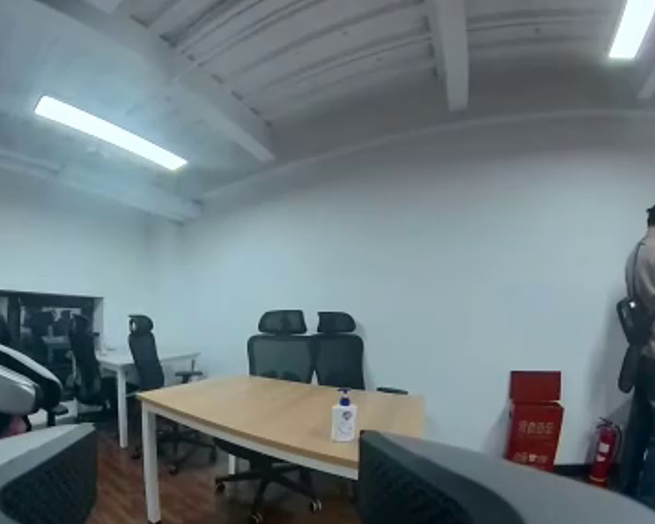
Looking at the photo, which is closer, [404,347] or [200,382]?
[200,382]

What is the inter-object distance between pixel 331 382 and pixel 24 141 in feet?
9.220

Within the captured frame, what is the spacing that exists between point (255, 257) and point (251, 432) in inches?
70.47

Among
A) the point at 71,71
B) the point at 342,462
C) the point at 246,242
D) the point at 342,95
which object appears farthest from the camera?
the point at 246,242

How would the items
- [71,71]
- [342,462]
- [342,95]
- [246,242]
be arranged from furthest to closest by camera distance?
[246,242]
[342,95]
[71,71]
[342,462]

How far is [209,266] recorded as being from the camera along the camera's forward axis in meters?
2.525

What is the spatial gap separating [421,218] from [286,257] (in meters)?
1.027

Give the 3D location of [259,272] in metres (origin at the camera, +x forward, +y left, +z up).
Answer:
(2.316, 0.568, -0.079)

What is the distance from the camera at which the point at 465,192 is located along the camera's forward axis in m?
1.870

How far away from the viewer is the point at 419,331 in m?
1.842

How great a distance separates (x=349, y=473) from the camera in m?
0.579

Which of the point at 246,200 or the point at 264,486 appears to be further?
the point at 246,200

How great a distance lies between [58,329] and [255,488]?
227.1cm

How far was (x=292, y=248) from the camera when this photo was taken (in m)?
2.243

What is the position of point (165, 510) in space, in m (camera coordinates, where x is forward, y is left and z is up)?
(0.850, 0.690, -1.200)

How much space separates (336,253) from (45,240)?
99.56 inches

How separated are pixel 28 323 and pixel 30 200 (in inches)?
45.53

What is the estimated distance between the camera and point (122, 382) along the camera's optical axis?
142.6 cm

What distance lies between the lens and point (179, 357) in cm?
198.2

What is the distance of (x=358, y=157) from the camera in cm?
216.0

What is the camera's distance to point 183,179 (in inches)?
105.04

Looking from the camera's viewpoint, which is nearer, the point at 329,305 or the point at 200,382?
the point at 200,382

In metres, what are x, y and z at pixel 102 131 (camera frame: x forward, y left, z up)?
(1.175, 1.182, 0.804)
